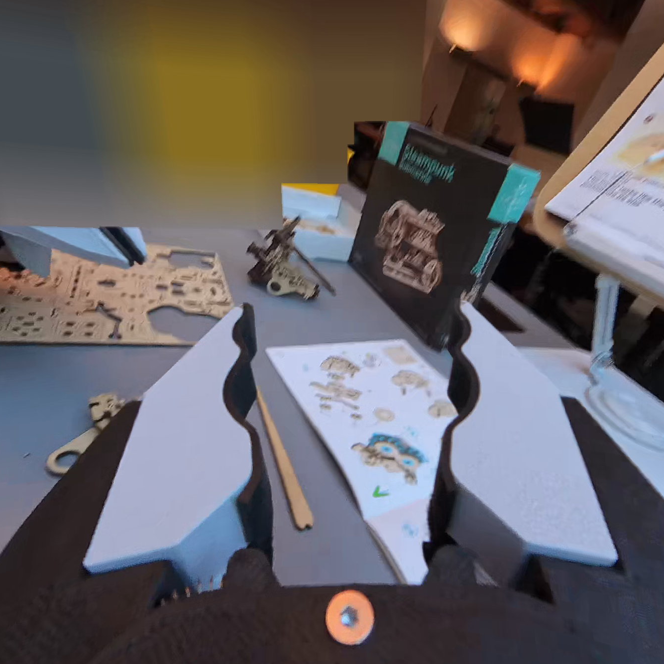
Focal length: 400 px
How far does the point at (630, 438) lie from the point of view of this shot? I need it in cm.
33.8
Guess how far the point at (165, 279) is from the lens. I need it in cm.
35.8
The point at (477, 199) and the point at (130, 317): distance? I need it in cm.
28.5
From this vantage point, how far off is the point at (477, 199)? I need it in cm.
32.8
Which of the point at (60, 369) or the point at (474, 350) is the shorter distance from the camera?
point at (474, 350)
Report the depth value at the point at (186, 631). I need it in cm.
5.0
Can you tell how far the point at (130, 317) is from the camera? I need it in cm.
29.9
what's the real distance the point at (474, 350) to the point at (60, 369)
I need it in cm.
23.9
